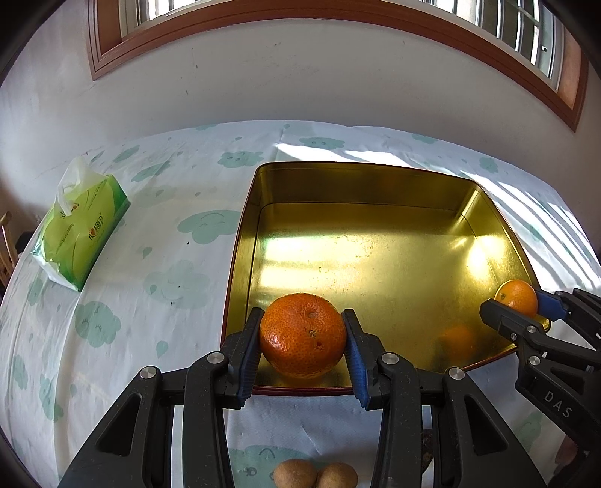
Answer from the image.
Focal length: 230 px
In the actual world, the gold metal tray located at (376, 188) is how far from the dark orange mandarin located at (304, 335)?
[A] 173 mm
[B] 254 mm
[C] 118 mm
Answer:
[A] 173 mm
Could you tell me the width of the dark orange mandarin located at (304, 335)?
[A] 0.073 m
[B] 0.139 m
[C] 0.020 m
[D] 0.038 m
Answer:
[D] 0.038 m
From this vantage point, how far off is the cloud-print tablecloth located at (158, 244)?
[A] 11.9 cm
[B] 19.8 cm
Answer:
[B] 19.8 cm
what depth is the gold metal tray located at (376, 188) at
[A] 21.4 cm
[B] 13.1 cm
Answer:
[A] 21.4 cm
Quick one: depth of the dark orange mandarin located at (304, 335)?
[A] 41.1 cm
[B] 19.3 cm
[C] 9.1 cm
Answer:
[C] 9.1 cm
